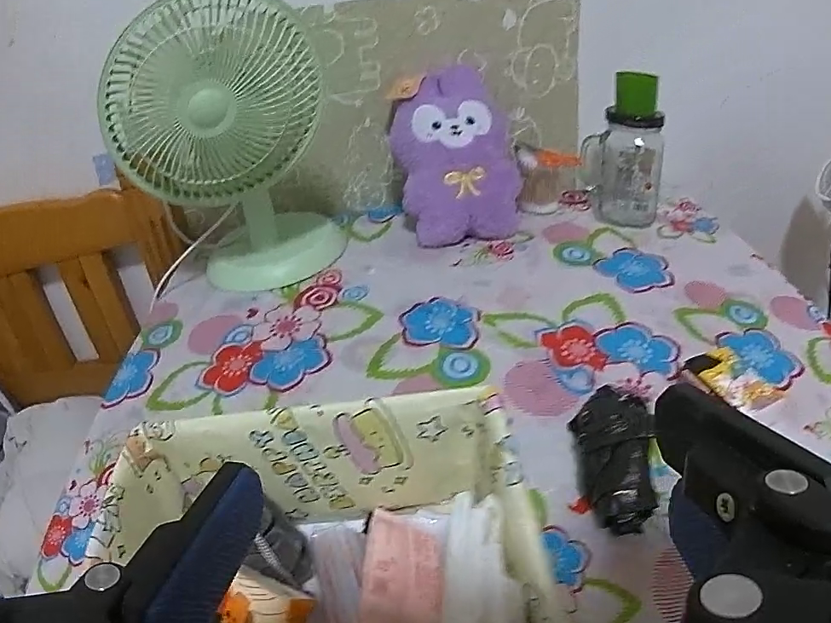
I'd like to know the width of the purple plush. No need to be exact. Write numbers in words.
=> thirteen centimetres
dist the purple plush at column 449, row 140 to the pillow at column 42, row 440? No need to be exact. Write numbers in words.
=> sixty-one centimetres
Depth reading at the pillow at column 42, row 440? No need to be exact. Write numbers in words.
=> forty-seven centimetres
